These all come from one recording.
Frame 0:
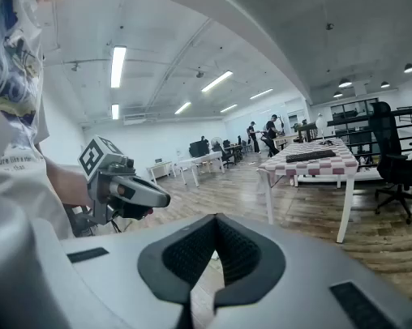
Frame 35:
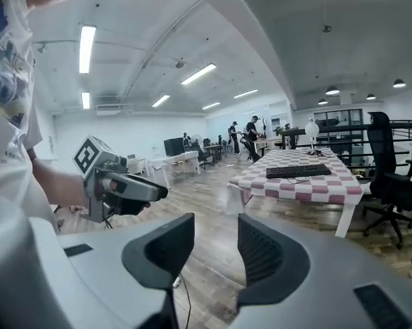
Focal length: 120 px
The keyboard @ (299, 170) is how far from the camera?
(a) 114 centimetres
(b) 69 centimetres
(b)
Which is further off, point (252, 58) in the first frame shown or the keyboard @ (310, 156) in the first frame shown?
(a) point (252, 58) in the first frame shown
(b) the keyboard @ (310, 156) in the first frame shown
(a)
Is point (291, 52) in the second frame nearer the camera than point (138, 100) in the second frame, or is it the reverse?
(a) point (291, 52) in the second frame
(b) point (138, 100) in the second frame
(a)
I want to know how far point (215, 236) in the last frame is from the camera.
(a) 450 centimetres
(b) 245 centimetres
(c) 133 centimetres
(c)
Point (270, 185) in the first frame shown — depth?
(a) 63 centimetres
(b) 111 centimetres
(b)
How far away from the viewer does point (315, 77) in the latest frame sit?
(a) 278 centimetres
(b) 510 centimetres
(a)
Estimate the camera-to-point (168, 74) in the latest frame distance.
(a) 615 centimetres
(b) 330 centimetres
(b)
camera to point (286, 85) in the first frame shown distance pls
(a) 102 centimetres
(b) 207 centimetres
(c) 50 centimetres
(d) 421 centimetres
(d)
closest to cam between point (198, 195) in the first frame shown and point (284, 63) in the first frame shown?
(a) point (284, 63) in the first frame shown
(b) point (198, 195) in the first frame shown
(a)
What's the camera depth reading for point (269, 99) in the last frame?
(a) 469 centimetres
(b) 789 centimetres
(a)
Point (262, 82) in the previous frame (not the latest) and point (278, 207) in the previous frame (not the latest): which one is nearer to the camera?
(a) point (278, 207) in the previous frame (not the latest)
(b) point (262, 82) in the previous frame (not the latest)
(a)
